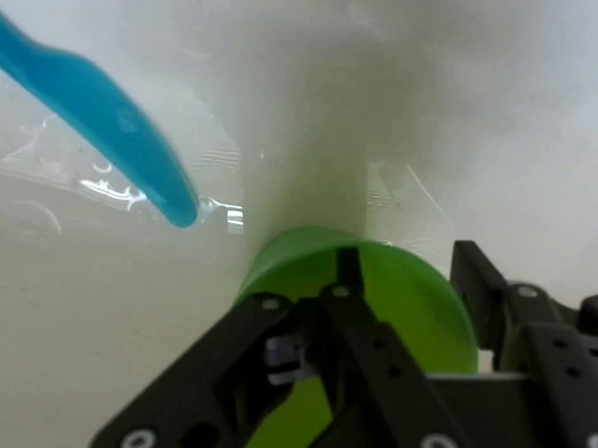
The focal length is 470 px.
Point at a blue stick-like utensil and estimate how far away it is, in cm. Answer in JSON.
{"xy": [93, 111], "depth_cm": 16.9}
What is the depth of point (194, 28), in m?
0.164
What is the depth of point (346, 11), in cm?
16.6
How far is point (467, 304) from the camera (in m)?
0.155
